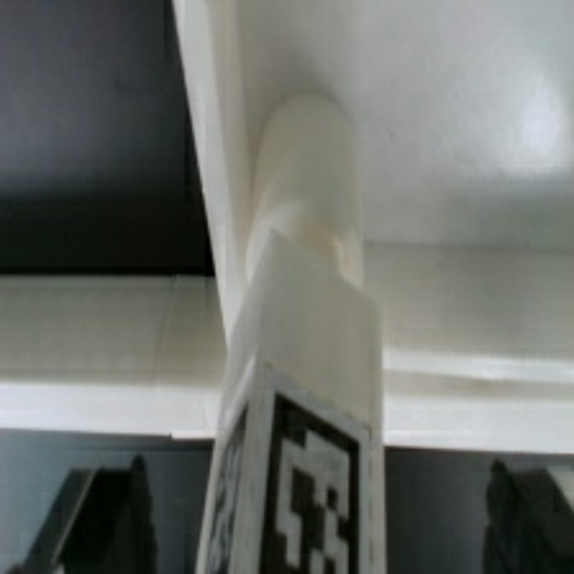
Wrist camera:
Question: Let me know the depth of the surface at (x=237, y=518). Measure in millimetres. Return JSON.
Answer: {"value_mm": 74}

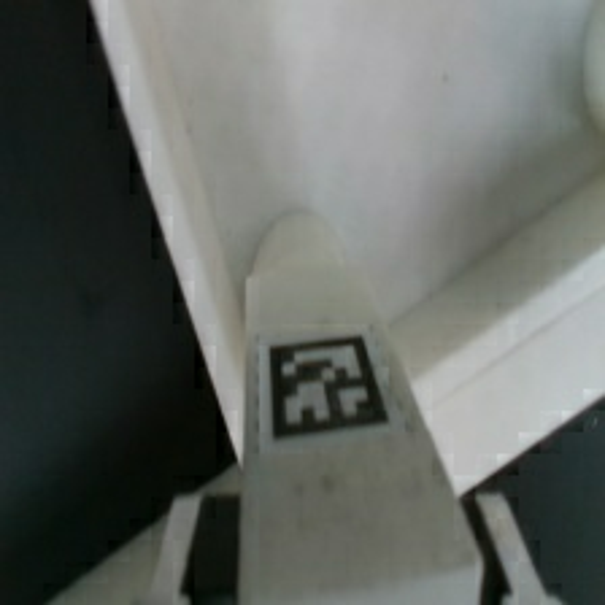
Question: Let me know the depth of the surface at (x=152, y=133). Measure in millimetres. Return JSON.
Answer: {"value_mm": 104}

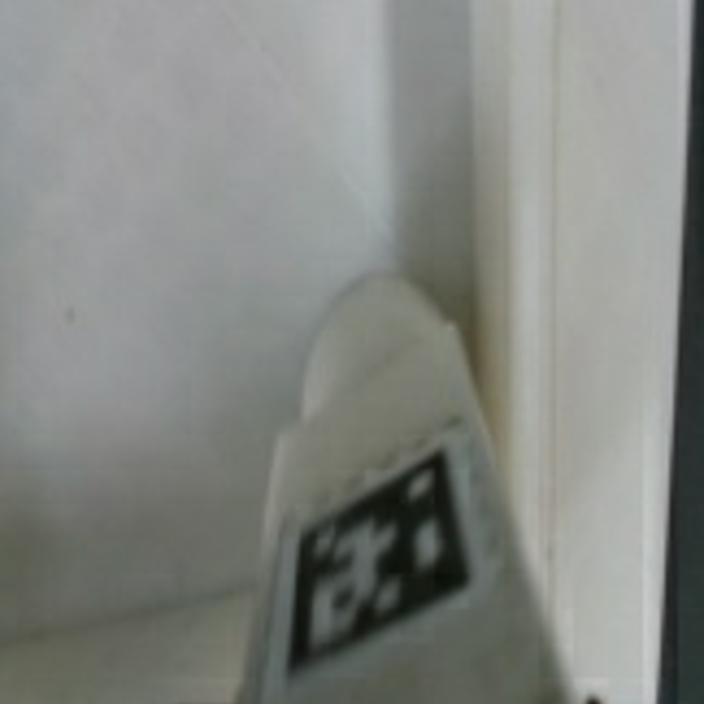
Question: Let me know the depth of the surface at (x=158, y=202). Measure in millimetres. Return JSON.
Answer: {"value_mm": 128}

